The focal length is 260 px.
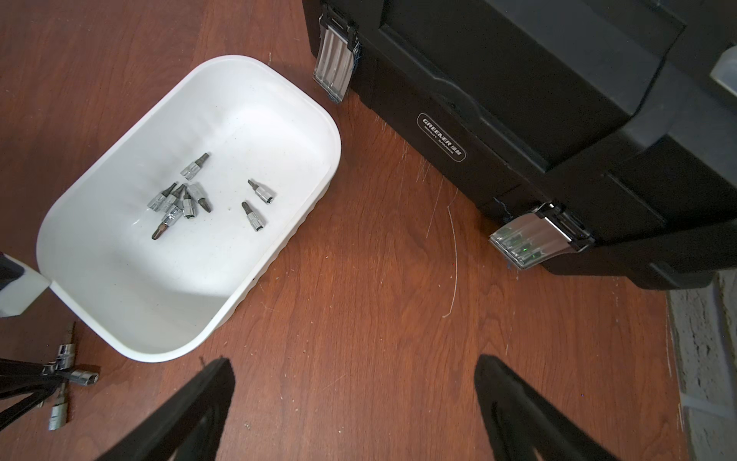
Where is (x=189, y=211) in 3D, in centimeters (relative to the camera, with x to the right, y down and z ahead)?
(-17.4, -1.5, 26.9)

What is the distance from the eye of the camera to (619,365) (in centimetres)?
27.4

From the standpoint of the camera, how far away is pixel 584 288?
0.288 m

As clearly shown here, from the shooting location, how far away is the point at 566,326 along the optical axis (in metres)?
0.278

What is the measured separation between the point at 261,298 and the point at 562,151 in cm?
27.7

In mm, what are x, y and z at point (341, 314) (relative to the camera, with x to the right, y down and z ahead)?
(-15, 84, 266)

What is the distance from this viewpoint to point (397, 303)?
0.892ft

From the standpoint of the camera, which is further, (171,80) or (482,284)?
(171,80)

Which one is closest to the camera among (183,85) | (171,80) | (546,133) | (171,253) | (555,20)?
(555,20)

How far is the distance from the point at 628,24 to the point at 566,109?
0.041 metres

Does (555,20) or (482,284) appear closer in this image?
(555,20)

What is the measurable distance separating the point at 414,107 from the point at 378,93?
5.0 centimetres

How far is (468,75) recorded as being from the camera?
18.6 cm

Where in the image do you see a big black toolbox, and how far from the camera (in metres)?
[518,119], 0.181 metres

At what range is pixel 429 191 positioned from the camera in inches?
11.81

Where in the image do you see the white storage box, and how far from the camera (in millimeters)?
(239, 119), 302 millimeters

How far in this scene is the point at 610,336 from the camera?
27.9cm

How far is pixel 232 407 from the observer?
0.242 m

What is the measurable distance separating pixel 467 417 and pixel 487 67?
0.937 ft
